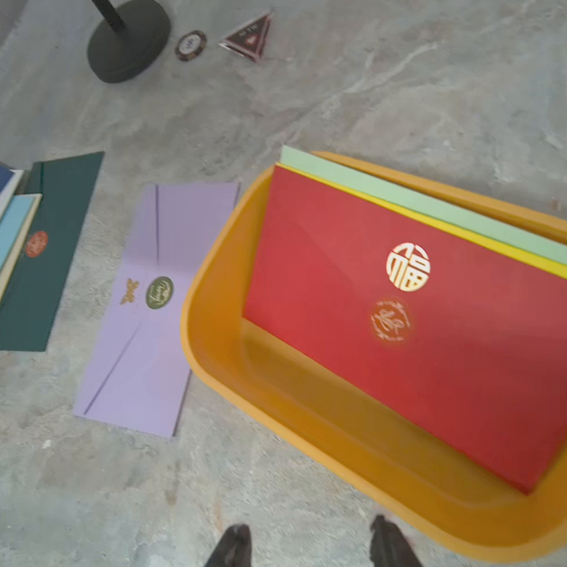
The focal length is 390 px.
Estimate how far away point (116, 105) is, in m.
0.474
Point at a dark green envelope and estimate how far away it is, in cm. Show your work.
Pixel: (62, 180)
Edges: (9, 350), (66, 158)
Span in the image = sqrt((66 - 9)**2 + (350 - 158)**2) = 200 px
Actual span ~ 22.1 cm
Distance = focal length * actual span / span in the image = 390 * 22.1 / 200 = 43.1 cm
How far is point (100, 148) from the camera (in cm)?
45.6
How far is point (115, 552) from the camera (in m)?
0.295
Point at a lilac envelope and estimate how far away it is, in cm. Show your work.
Pixel: (138, 371)
Edges: (122, 426), (185, 184)
Span in the image = sqrt((185 - 122)**2 + (426 - 184)**2) = 250 px
Actual span ~ 22.4 cm
Distance = focal length * actual span / span in the image = 390 * 22.4 / 250 = 34.9 cm
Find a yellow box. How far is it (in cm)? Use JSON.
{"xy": [323, 400], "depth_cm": 28.1}
